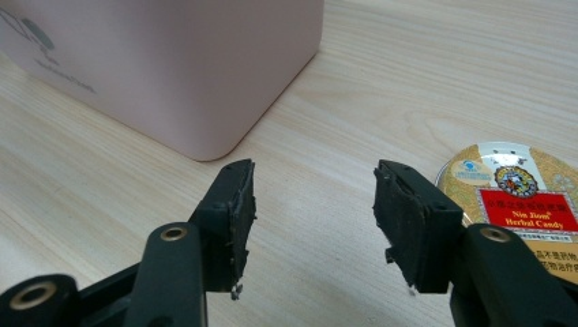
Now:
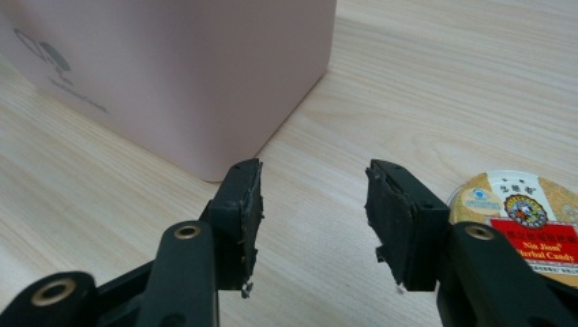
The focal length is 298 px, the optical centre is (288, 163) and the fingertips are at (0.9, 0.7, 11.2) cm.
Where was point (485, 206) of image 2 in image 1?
[476, 177]
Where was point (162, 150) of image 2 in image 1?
[152, 130]
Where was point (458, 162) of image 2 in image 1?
[450, 138]
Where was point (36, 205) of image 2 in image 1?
[26, 187]
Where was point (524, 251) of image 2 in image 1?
[513, 220]
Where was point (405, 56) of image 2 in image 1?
[398, 35]
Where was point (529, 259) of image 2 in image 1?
[519, 228]
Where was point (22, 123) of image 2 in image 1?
[12, 108]
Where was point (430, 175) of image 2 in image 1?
[421, 150]
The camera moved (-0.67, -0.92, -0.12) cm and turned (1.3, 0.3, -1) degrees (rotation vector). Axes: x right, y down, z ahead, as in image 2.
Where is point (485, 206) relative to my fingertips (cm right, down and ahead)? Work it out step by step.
Same point in image 1: (476, 177)
Lens distortion: small
Without the rotation = (476, 177) rotated by (-1.3, -0.3, 1) degrees = (474, 187)
Disparity in y = 187 - 206 = -19 px
Pixels from centre = 187 - 163 = 24 px
Depth = (focal length * move down - pixels from centre * move ahead) / disparity = (298 * (-0.92) - 24 * (-0.12)) / (-19) = (-274.16 - (-2.88)) / (-19) = -271.28 / (-19) = 14.3 cm
Right of the camera: about 9.6 cm
Down from the camera: about 2.1 cm
Offset = (right, down, depth) - fingertips = (9.6, 2.1, 14.3) - (0.9, 0.7, 11.2) = (8.7, 1.4, 3.1) cm
Between the fingers? no
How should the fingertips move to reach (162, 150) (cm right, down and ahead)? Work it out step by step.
Same point in image 1: (152, 130)
Lens distortion: small
Without the rotation = (152, 130) rotated by (-1.3, -0.3, 1) degrees = (151, 134)
Disparity in y = 134 - 150 = -16 px
Pixels from centre = 134 - 163 = -29 px
Depth = (focal length * move down - pixels from centre * move ahead) / disparity = (298 * (-0.92) - (-29) * (-0.12)) / (-16) = (-274.16 - 3.48) / (-16) = -277.64 / (-16) = 17.4 cm
Right of the camera = (x - centre x) * depth / focal length = (162 - 288) * 17.4 / 298 = -7.4 cm
Down from the camera = (y - centre y) * depth / focal length = (150 - 163) * 17.4 / 298 = -0.8 cm
Offset = (right, down, depth) - fingertips = (-7.4, -0.8, 17.4) - (0.9, 0.7, 11.2) = (-8.3, -1.5, 6.2) cm
Between the fingers? no
